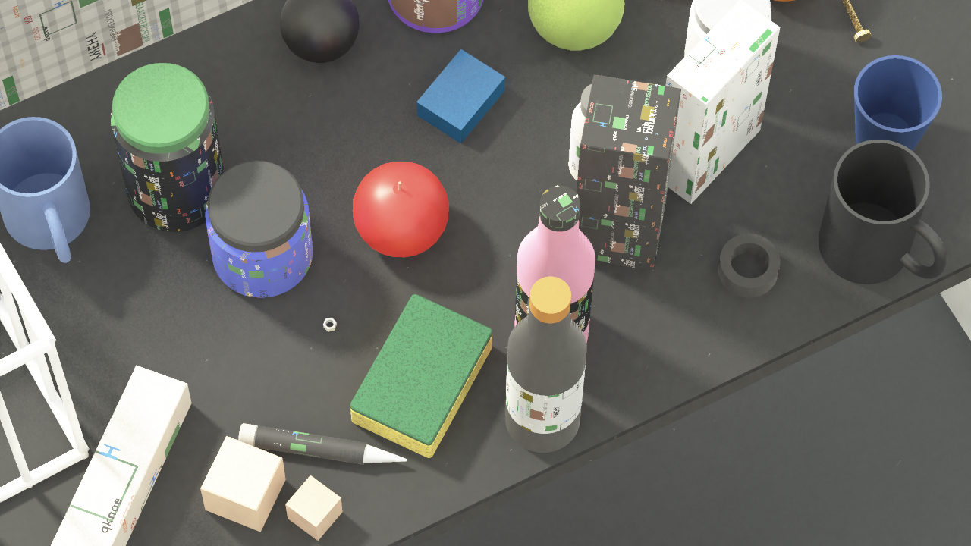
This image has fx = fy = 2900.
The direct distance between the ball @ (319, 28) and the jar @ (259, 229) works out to 0.2 metres.
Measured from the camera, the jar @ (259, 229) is 2.3 metres away.
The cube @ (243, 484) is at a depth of 2.2 metres.
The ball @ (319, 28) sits 2.4 metres from the camera.
